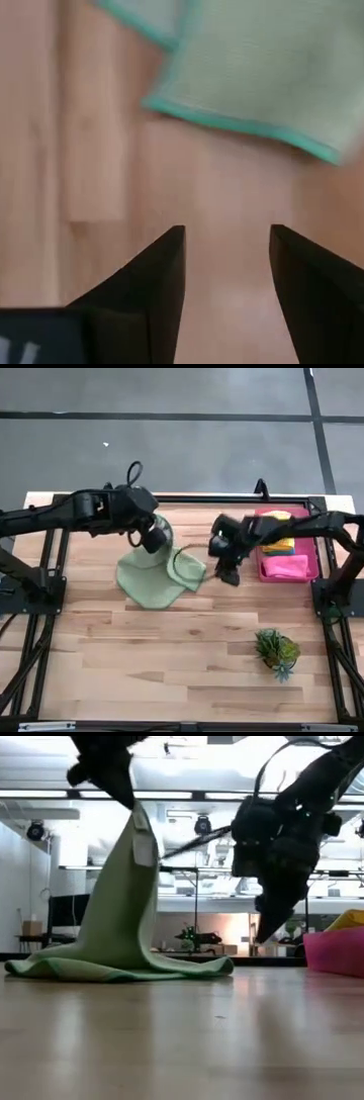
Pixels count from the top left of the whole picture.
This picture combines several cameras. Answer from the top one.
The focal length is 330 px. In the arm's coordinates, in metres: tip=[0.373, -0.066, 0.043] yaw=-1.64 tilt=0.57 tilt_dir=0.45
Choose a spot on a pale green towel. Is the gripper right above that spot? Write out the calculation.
Pale green towel: pixel (295, 70)
Spot straight below the gripper: (255, 235)
Error right in the picture ≈ 0.022 m
Error up in the picture ≈ 0.079 m
Picture right, in the arm's axes = (cos(yaw), sin(yaw)) = (cos(-1.64), sin(-1.64)) = (-0.069, -0.998)
Picture up, in the arm's axes = (-sin(yaw), cos(yaw)) = (0.998, -0.069)
Move = error right * picture right + error up * picture up = 0.022 * (-0.069, -0.998) + 0.079 * (0.998, -0.069) = (0.077, -0.027) m
Goal = tip + move = (0.373, -0.066) + (0.077, -0.027) = (0.450, -0.093) m
Length of the move = sqrt(0.077^2 + (-0.027)^2) = 0.082 m
Lined up (within 0.02 m)? 0.082 >= 0.02, so no
